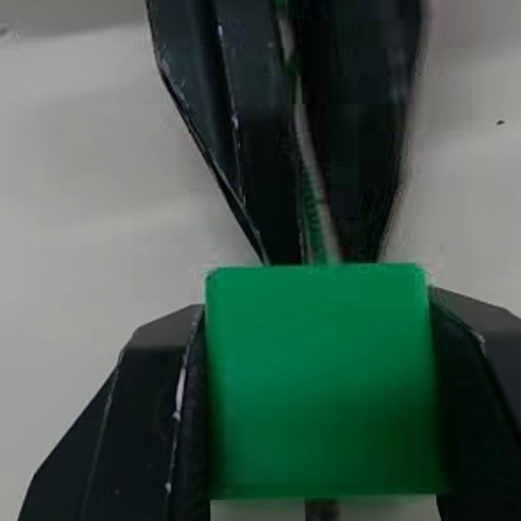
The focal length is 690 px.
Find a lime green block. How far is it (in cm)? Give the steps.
Pixel: (318, 348)
Edges: (322, 265), (328, 496)
Size in the image = sqrt((328 - 322)^2 + (496 - 265)^2) = 231 px
Real size: about 2.7 cm
Depth = focal length * real size / size in the image = 690 * 2.7 / 231 = 8.1 cm
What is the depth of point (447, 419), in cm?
7.9
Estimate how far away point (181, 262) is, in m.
0.115
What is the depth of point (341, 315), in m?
0.083
